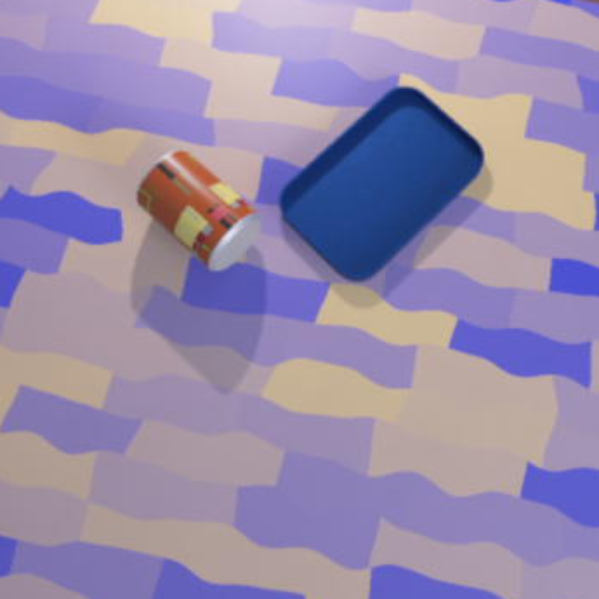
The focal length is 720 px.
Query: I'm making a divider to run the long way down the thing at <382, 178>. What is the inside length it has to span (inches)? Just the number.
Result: 7.8
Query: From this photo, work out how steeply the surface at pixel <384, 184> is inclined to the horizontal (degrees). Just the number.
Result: 0
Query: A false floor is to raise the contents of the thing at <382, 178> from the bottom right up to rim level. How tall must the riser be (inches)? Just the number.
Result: 0.5
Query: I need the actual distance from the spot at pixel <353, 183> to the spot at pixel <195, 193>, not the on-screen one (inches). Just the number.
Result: 6.8
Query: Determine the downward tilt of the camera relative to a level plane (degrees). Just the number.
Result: 77
